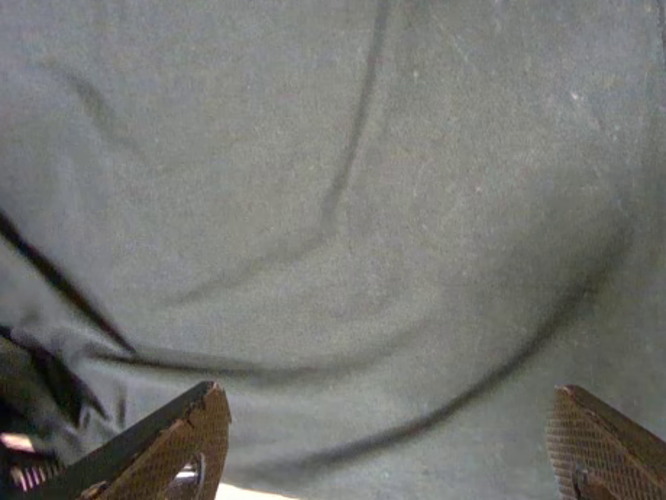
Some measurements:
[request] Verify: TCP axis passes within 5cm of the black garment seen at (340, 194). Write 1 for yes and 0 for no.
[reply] 1
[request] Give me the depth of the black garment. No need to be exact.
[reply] 27cm
